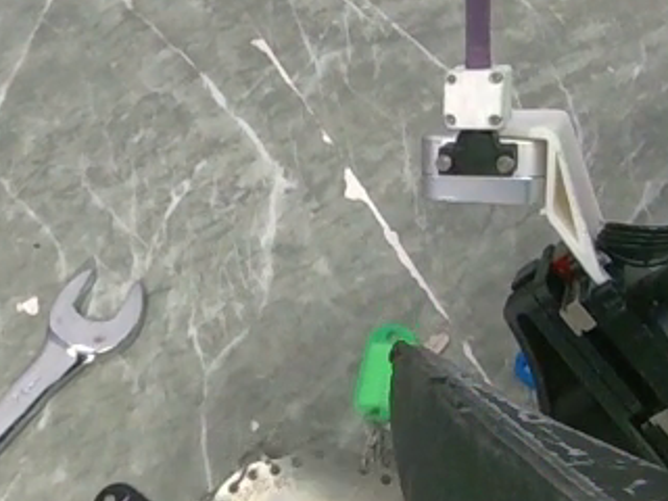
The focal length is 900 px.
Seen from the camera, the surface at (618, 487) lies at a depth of 9 cm.
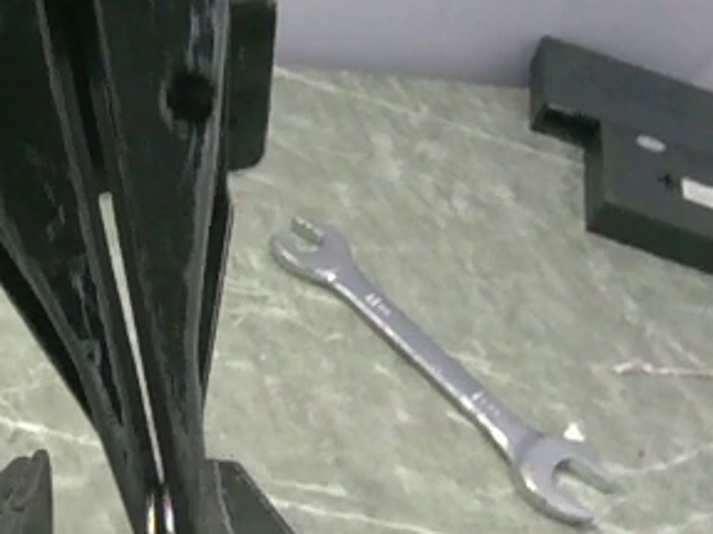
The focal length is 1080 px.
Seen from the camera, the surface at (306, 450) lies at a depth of 51 cm.
